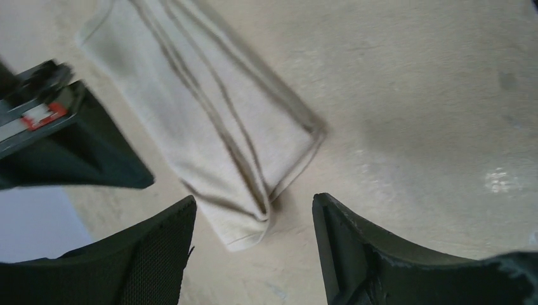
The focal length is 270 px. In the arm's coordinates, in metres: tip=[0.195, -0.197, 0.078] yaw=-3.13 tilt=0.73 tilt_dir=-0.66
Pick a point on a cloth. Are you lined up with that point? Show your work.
Cloth: pixel (236, 131)
Going straight down, the gripper lands at: (315, 159)
Offset right in the image ~ -0.073 m
Offset up in the image ~ 0.009 m
Image right, in the arm's axes = (cos(yaw), sin(yaw)) = (cos(-3.13), sin(-3.13)) = (-1.000, -0.012)
Image up, in the arm's axes = (-sin(yaw), cos(yaw)) = (0.012, -1.000)
Move = offset right * image right + offset up * image up = -0.073 * (-1.000, -0.012) + 0.009 * (0.012, -1.000) = (0.073, -0.008) m
New position = tip + move = (0.195, -0.197) + (0.073, -0.008) = (0.268, -0.205) m
Distance to move = sqrt(0.073**2 + (-0.008)**2) = 0.073 m
Lined up (within 0.02 m)? 0.073 >= 0.02, so no
